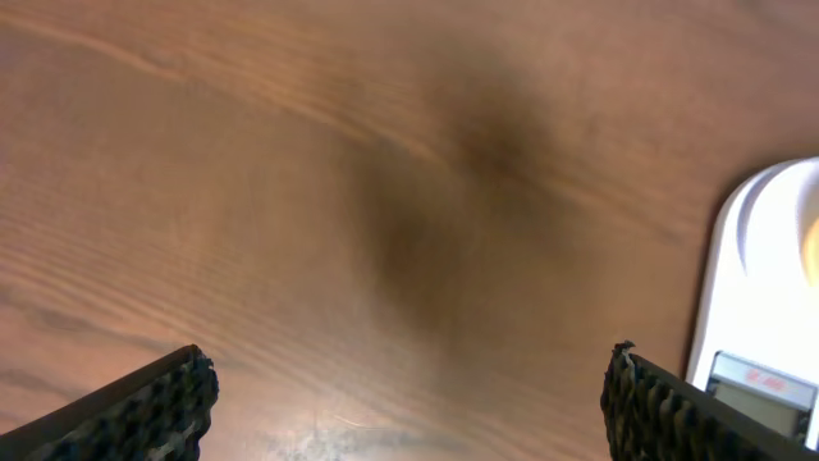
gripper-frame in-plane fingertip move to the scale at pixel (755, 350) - 22.1 centimeters right; 11.3 centimeters down.
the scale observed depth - 26.5 centimeters.
